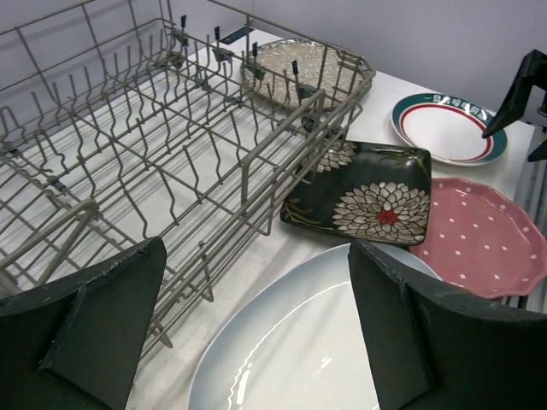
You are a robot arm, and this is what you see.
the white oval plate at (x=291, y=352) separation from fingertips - 25.9 centimeters.
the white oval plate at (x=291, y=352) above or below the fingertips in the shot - Below.
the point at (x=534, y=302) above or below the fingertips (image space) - Below.
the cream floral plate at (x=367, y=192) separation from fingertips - 38.0 centimeters.
